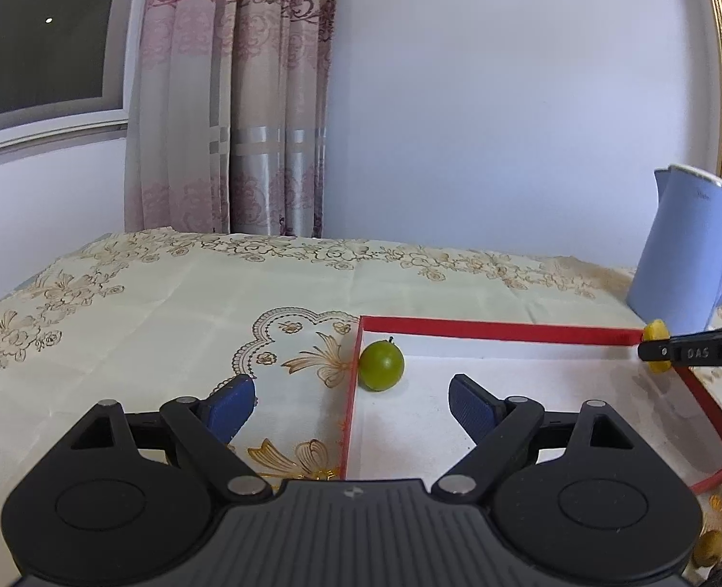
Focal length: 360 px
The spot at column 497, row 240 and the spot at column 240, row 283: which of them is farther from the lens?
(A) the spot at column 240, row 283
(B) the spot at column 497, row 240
(B)
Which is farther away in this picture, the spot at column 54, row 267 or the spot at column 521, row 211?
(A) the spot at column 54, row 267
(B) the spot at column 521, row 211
(B)
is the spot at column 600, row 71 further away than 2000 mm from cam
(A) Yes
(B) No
(B)
